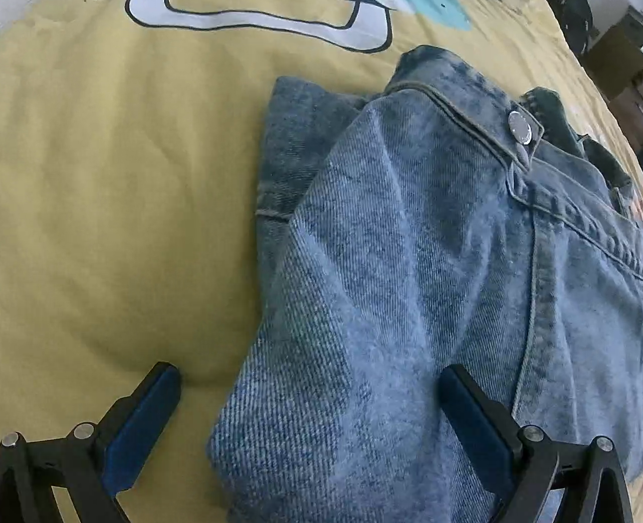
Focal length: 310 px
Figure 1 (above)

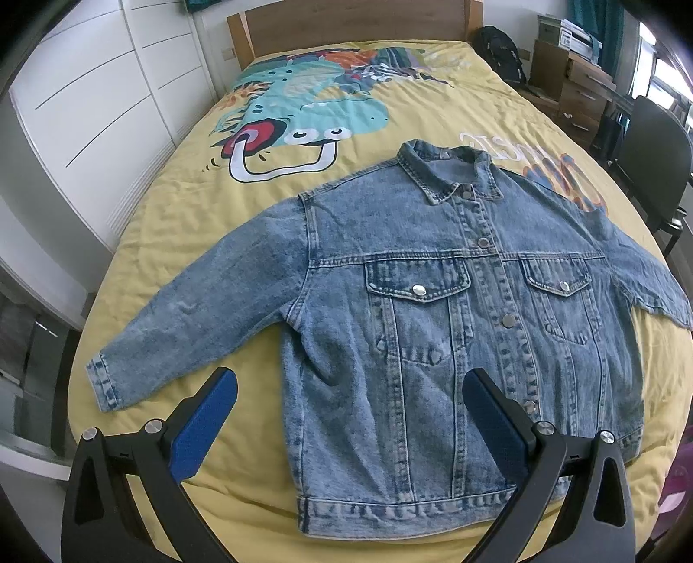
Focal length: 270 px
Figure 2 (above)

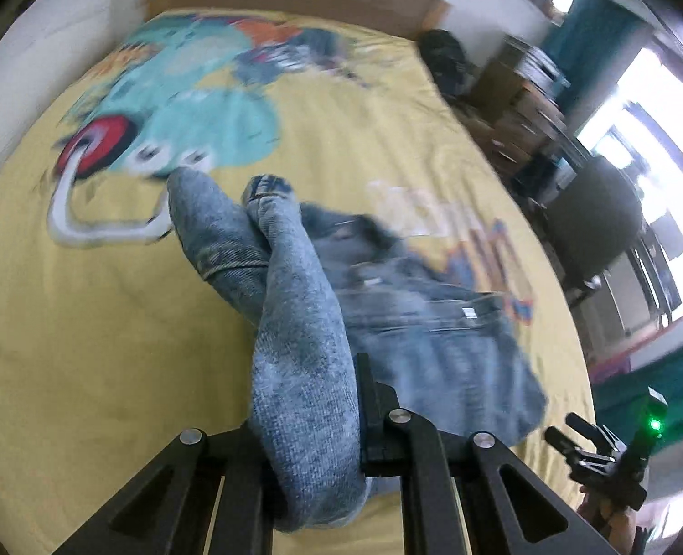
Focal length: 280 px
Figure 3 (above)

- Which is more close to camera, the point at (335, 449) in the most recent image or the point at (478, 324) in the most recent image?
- Measured from the camera, the closer of the point at (335, 449) in the most recent image and the point at (478, 324) in the most recent image is the point at (335, 449) in the most recent image.
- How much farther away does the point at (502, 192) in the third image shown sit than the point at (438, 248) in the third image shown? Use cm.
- Subtracting the depth of the point at (438, 248) in the third image shown from that of the point at (502, 192) in the third image shown gives 27.2 cm.
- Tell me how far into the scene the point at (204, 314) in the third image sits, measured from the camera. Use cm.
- Looking through the camera, the point at (204, 314) in the third image is about 26.5 cm away.
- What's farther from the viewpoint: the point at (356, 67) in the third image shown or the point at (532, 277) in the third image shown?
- From the camera's viewpoint, the farther of the point at (356, 67) in the third image shown and the point at (532, 277) in the third image shown is the point at (356, 67) in the third image shown.
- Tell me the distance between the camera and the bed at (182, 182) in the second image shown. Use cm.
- Along the camera's viewing axis, the bed at (182, 182) in the second image shown is 53.0 cm out.
